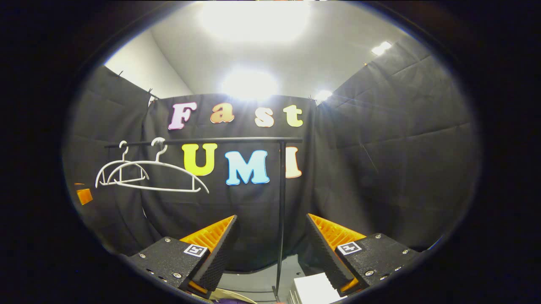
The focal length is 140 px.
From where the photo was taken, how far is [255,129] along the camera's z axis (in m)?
1.243

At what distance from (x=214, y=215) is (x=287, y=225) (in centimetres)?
65.8

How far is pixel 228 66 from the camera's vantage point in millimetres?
2102

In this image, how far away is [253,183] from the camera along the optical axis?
1107 millimetres

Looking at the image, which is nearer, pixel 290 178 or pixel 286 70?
pixel 290 178

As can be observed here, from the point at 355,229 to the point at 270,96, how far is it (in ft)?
5.296

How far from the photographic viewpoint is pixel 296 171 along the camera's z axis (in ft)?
3.935

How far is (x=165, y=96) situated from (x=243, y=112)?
1.842 meters

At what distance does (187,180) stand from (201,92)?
127.12 inches

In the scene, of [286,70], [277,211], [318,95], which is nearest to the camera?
[277,211]

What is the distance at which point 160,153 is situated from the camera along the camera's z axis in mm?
335

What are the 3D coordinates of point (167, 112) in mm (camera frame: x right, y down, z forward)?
(-1137, -534, 1075)

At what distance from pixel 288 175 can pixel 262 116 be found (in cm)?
68.7

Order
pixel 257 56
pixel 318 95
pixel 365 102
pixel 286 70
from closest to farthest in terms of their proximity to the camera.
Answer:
pixel 365 102, pixel 257 56, pixel 286 70, pixel 318 95

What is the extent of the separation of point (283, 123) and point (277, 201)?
845 millimetres

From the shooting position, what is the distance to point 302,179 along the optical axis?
120.1cm

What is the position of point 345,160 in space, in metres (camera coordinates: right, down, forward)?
(0.545, 0.039, 0.899)

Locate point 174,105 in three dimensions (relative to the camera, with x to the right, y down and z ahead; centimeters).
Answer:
(-107.9, -63.2, 110.7)

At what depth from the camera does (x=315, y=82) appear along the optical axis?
2.762m

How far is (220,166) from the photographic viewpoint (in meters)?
1.096

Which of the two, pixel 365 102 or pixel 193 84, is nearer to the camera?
pixel 365 102

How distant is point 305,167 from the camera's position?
1.229 m

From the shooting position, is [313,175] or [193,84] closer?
[313,175]
